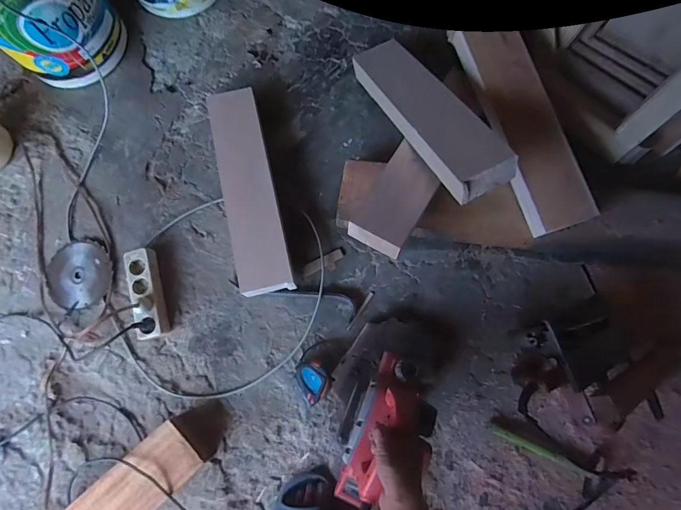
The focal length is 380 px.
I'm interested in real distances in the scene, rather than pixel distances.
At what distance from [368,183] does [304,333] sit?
0.362 metres

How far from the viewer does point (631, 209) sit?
854 mm

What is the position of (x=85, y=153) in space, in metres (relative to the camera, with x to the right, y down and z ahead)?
(-0.637, -0.253, 0.950)

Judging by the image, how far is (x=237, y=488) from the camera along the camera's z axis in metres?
0.799

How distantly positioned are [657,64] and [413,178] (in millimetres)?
620

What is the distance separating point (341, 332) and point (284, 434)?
24.7 centimetres

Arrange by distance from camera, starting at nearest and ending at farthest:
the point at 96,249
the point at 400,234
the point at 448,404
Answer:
the point at 400,234
the point at 448,404
the point at 96,249

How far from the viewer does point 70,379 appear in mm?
870

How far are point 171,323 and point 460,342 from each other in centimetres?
65.5

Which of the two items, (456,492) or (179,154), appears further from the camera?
(179,154)

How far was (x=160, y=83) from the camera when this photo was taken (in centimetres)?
99.6

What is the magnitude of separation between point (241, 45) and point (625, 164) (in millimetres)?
976

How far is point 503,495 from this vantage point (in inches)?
30.85

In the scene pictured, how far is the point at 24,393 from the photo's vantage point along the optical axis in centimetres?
86.1

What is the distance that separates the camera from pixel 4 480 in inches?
32.34

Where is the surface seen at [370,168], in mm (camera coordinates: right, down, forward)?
(66, -193, 848)

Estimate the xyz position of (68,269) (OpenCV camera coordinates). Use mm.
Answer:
(-638, 35, 890)

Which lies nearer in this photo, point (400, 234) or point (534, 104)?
point (400, 234)

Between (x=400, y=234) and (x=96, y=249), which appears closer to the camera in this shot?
(x=400, y=234)

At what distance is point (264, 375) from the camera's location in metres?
0.833

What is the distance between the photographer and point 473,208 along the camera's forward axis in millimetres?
801

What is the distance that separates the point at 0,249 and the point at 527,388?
1.212 metres

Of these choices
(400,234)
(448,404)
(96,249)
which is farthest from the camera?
(96,249)
